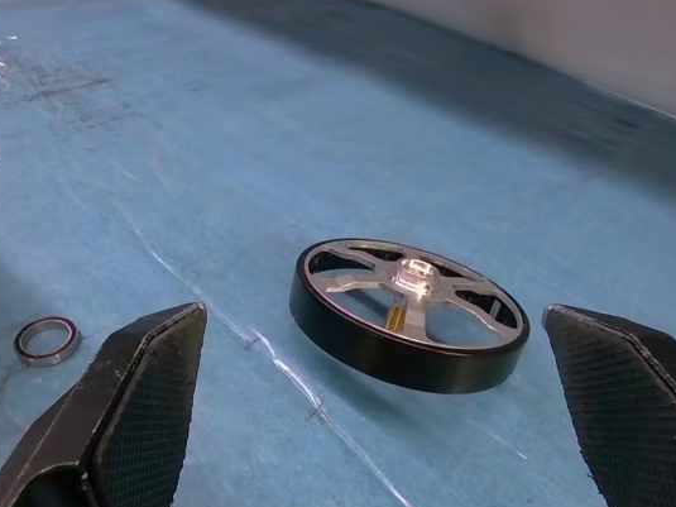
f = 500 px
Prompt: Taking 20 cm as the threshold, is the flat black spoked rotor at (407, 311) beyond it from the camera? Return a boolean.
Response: False

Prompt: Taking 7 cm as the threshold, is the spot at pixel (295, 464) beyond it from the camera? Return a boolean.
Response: True

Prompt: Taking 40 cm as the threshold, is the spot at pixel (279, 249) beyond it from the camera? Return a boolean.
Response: False

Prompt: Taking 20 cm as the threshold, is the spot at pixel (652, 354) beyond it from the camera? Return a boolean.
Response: False

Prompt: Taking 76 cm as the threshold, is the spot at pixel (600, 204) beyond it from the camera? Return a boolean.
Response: False

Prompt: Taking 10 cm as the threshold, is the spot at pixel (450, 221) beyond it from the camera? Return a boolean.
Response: True

